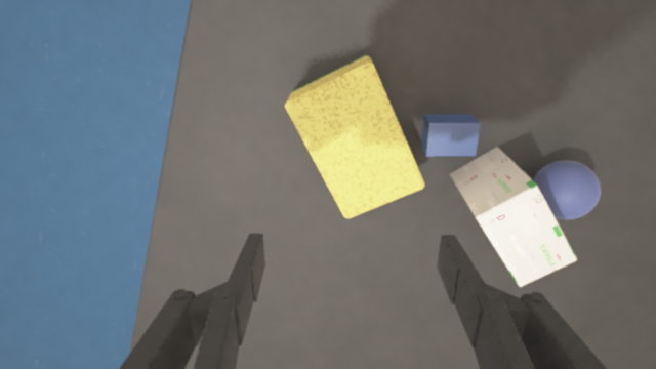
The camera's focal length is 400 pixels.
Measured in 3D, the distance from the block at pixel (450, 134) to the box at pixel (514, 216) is 7cm.
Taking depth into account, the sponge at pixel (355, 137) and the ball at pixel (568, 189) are 15cm apart.
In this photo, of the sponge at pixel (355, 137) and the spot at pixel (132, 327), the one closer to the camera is the sponge at pixel (355, 137).
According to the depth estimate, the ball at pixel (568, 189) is 27cm from the camera.
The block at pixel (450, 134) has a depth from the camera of 27cm.
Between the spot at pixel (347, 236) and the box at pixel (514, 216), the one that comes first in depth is the box at pixel (514, 216).
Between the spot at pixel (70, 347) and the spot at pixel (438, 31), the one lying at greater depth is the spot at pixel (70, 347).
